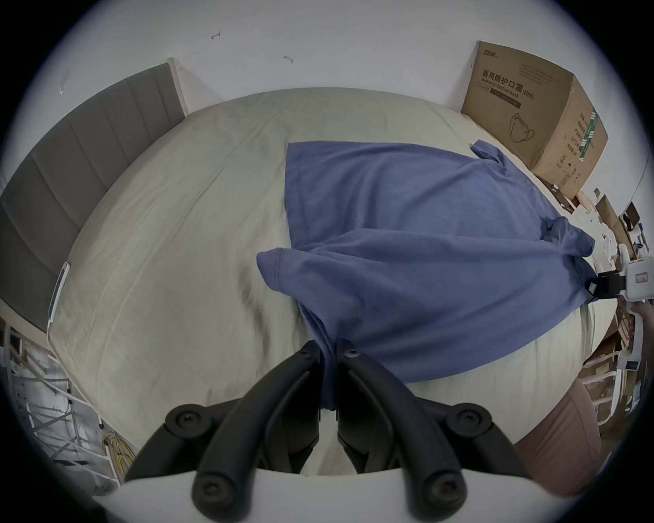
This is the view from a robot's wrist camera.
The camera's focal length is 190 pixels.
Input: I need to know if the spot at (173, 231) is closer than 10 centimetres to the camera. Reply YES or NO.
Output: NO
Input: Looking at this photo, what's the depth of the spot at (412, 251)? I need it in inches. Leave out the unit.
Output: 6.7
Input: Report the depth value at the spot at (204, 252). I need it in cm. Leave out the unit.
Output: 18.5
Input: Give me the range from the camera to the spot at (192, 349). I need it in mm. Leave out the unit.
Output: 135
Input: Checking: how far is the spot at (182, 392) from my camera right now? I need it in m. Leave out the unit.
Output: 0.113
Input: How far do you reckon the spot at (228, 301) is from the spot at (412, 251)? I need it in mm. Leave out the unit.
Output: 175
